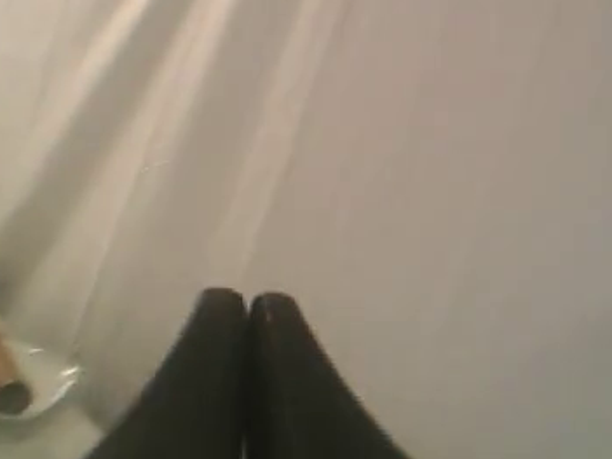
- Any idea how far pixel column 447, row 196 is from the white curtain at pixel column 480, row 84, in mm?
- 78 mm.
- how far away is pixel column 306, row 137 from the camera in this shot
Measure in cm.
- 65.6 cm.
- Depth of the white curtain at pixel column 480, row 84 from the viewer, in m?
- 0.579 m.
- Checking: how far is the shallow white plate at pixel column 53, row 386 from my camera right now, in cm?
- 74.1 cm.
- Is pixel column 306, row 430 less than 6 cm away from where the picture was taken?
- No.
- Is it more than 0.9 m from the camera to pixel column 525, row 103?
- No.
